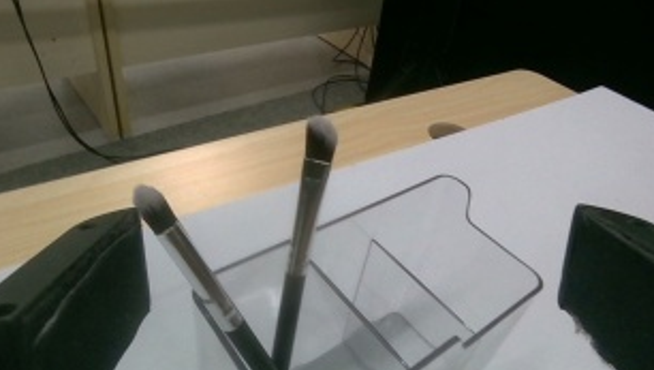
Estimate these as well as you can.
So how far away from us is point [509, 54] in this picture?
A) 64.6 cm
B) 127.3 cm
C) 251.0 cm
B)
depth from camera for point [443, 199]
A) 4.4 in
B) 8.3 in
B)
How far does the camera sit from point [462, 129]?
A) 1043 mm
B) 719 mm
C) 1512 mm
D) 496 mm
D)
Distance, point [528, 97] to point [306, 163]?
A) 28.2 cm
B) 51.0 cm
B)
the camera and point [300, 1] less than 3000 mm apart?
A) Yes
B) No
A)
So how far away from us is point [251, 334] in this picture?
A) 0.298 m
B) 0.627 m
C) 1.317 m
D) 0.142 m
D)
